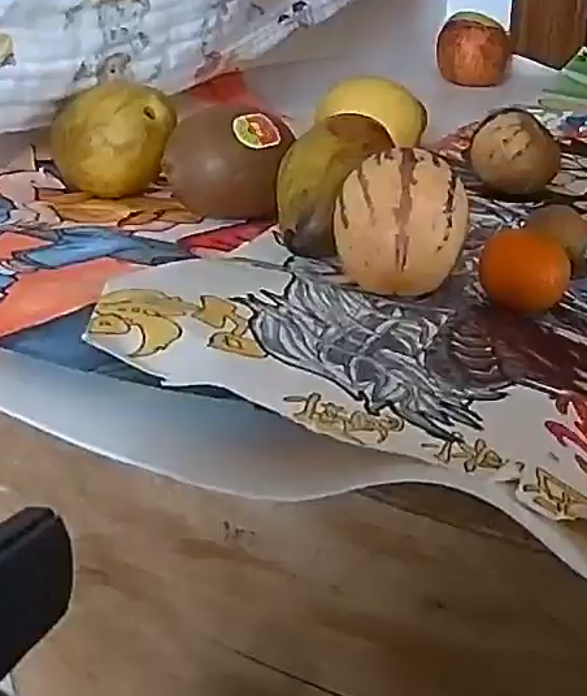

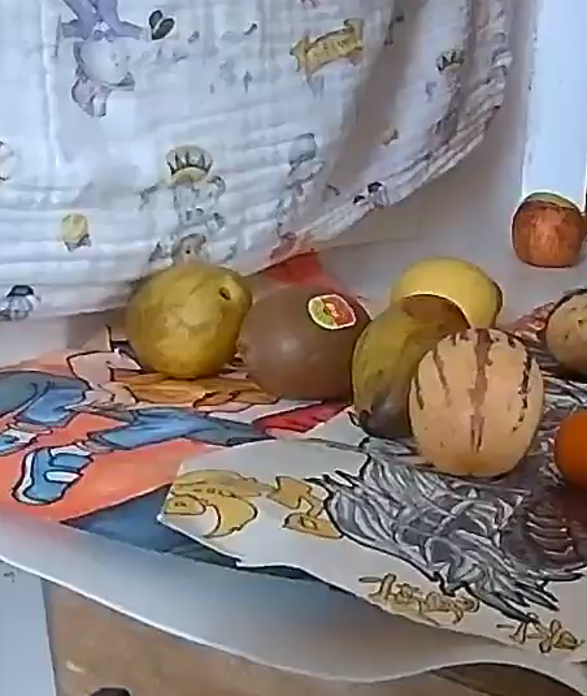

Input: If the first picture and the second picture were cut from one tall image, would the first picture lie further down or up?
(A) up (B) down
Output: B
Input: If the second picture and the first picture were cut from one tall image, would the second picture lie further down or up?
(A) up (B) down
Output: A
